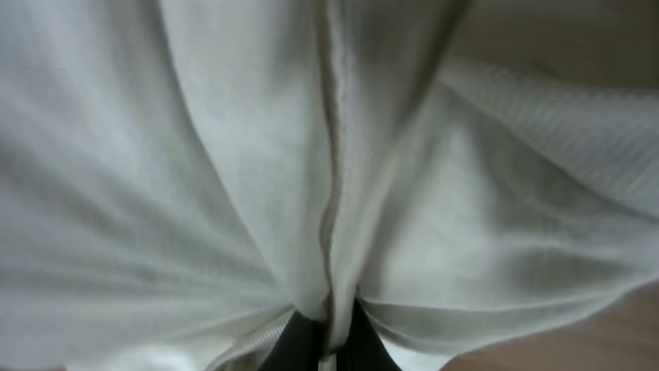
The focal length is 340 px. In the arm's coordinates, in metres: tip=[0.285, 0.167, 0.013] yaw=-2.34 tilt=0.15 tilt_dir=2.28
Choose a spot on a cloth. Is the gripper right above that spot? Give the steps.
Cloth: pixel (278, 155)
Where the gripper would land: (326, 282)
Error right in the image ≈ -0.014 m
Error up in the image ≈ 0.038 m
Image right, in the arm's axes = (cos(yaw), sin(yaw)) = (cos(-2.34), sin(-2.34)) = (-0.696, -0.718)
Image up, in the arm's axes = (-sin(yaw), cos(yaw)) = (0.718, -0.696)
Move = error right × image right + error up × image up = -0.014 × (-0.696, -0.718) + 0.038 × (0.718, -0.696) = (0.037, -0.016) m
Goal = tip + move = (0.285, 0.167) + (0.037, -0.016) = (0.322, 0.151) m
Length of the move = √(0.037² + (-0.016)²) = 0.040 m
Lined up (within 0.02 m)? 0.040 ≥ 0.02, so no
